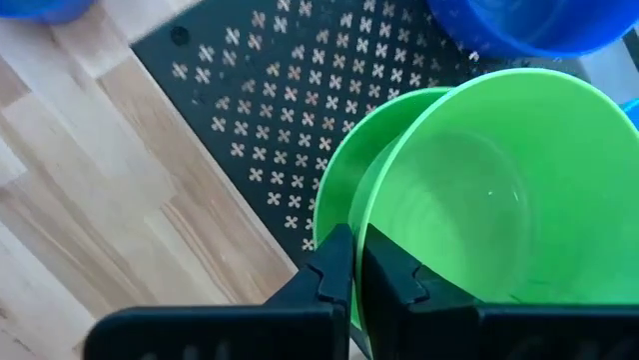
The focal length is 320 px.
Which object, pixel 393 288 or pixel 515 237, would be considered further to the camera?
pixel 515 237

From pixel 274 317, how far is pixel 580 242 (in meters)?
0.148

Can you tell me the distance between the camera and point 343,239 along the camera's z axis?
0.294 feet

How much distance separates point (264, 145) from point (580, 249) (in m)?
0.152

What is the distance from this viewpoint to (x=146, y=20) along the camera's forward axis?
0.277 metres

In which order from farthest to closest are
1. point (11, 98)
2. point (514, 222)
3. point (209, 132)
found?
point (11, 98) → point (209, 132) → point (514, 222)

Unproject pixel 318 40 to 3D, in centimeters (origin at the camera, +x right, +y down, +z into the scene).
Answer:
(-0.4, -7.6, 17.5)

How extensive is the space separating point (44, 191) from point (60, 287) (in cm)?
8.5

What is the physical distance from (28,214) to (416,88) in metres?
0.328

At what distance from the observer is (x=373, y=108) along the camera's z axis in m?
0.183

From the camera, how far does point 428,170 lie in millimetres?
133

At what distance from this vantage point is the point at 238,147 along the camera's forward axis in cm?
17.1

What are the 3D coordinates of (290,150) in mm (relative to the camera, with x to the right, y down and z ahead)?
(-19, -16, 176)

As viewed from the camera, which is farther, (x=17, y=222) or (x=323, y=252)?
(x=17, y=222)

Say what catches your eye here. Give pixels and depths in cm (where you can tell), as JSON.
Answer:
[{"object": "black mesh tray", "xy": [270, 119]}, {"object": "green bowl", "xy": [479, 190], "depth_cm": 14.0}]

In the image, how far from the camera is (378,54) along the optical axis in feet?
0.593

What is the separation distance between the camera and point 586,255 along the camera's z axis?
13.0cm

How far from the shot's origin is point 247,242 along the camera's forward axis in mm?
307
